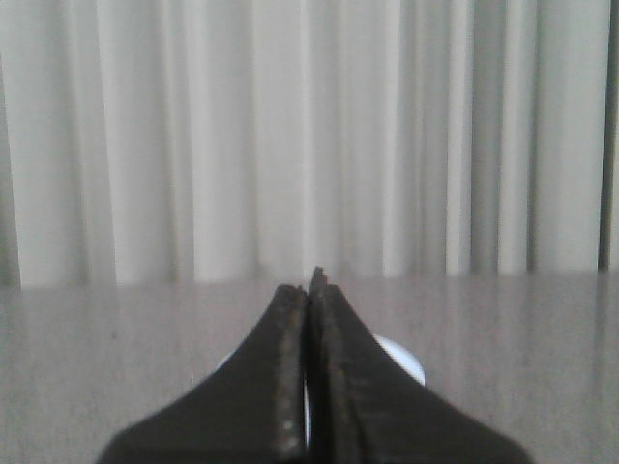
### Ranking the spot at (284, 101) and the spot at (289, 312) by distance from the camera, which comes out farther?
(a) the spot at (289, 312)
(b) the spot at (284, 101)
b

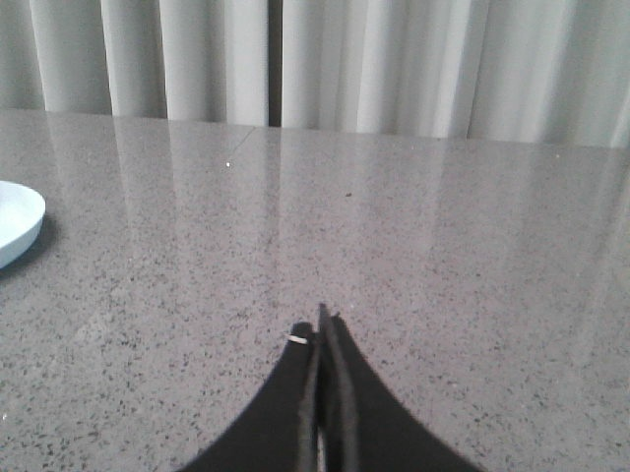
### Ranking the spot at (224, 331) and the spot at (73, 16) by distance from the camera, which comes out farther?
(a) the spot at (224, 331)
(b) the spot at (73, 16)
b

